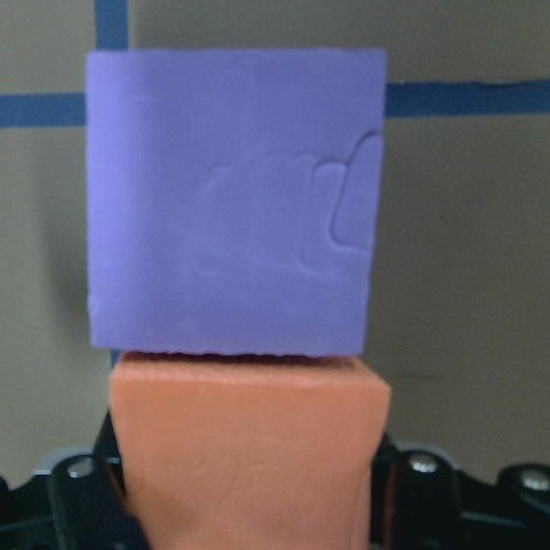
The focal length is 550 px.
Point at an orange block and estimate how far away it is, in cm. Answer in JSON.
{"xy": [252, 461], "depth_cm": 11.6}
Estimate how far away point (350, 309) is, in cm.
11.3
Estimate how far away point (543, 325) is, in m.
0.172
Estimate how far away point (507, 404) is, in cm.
17.7
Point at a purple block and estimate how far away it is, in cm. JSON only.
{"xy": [233, 200], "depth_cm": 11.0}
